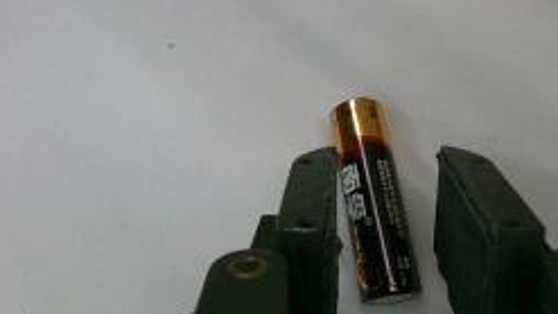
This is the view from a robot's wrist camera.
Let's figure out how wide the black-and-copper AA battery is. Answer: about 1.3 cm
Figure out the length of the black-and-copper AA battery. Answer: about 4.8 cm
